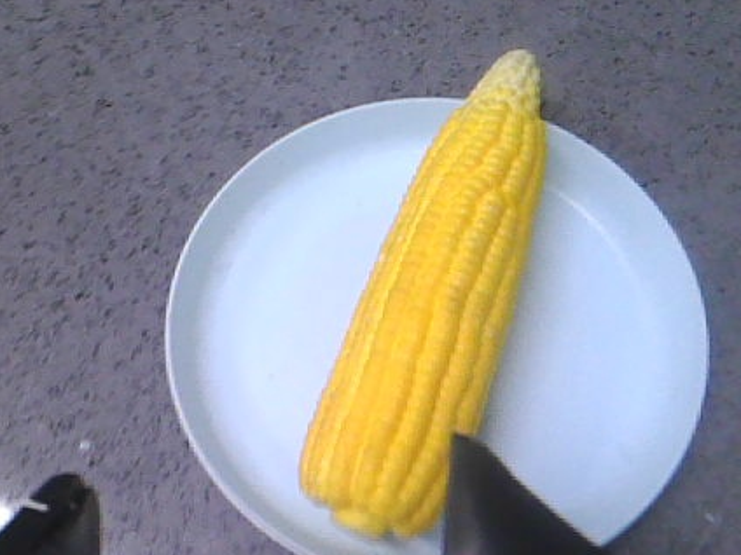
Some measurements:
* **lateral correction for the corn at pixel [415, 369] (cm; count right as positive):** 4.5
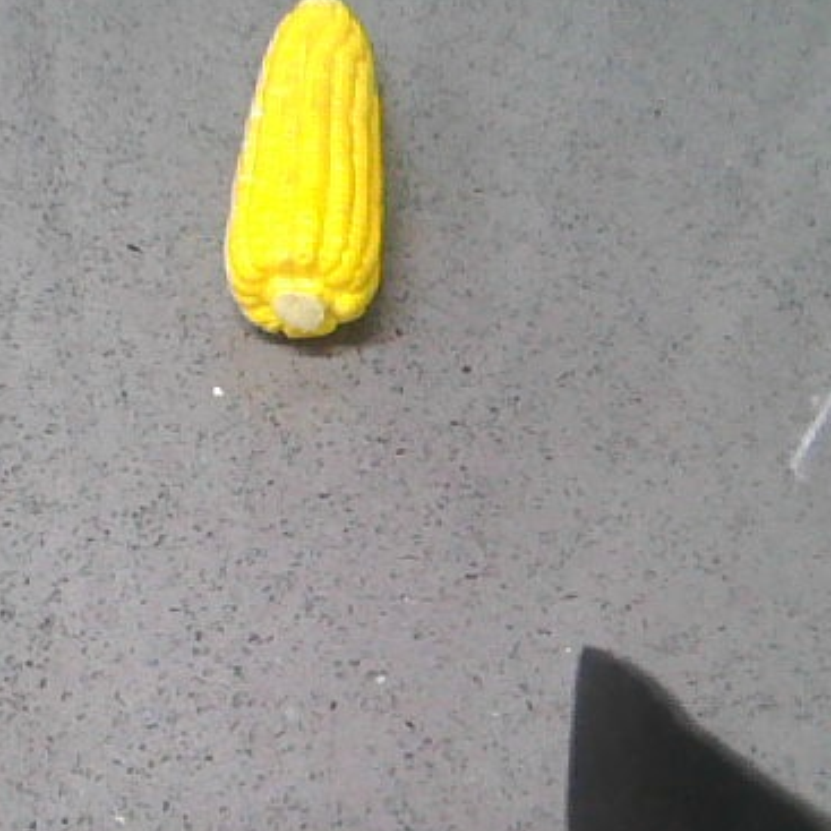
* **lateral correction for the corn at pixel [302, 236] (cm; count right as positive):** 0.7
